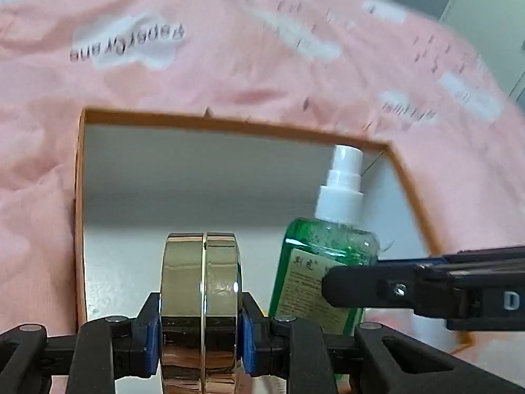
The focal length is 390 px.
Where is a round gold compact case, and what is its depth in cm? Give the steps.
Pixel: (201, 265)
Edge pixels: (161, 320), (237, 320)
Span in the image = 237 - 161 = 76 px
True span ≈ 2.5 cm
Depth = focal length × true span / span in the image = 390 × 2.5 / 76 = 12.8 cm
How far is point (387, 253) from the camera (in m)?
0.364
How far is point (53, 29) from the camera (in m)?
0.505
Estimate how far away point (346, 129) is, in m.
0.543
